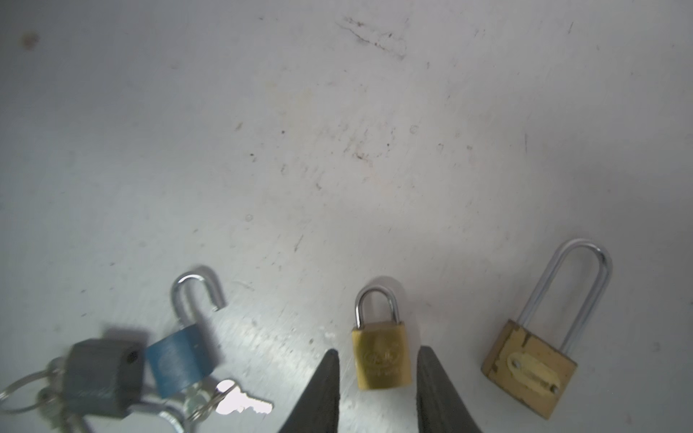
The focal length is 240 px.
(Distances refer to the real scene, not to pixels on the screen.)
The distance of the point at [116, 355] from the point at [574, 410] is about 0.214 m.
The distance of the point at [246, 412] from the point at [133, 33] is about 0.204 m.
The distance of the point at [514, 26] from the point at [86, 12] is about 0.238 m.
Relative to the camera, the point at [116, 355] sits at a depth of 0.116 m.
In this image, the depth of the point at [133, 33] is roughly 0.138 m.
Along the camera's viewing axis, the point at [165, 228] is 0.129 m out.
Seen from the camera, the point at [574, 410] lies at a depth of 0.106 m.
